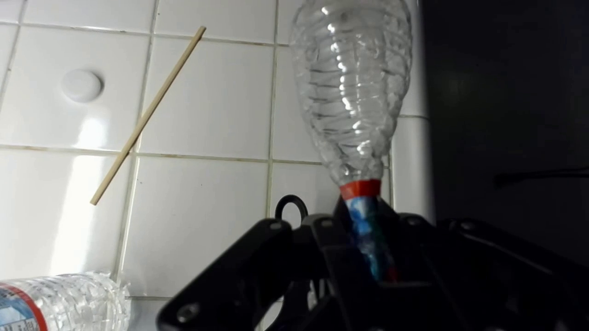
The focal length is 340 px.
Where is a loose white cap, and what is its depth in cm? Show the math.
Location: (82, 86)
Endpoints: (81, 103), (83, 70)
Size in pixels = √((83 − 81)² + (103 − 70)²) = 33 px
True size ≈ 3.0 cm
Depth = focal length × true size / size in pixels = 340 × 3.0 / 33 = 30.9 cm
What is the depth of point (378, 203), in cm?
13.8
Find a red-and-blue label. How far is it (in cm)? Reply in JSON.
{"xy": [363, 211], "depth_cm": 13.3}
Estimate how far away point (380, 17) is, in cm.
14.0
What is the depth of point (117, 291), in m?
0.25
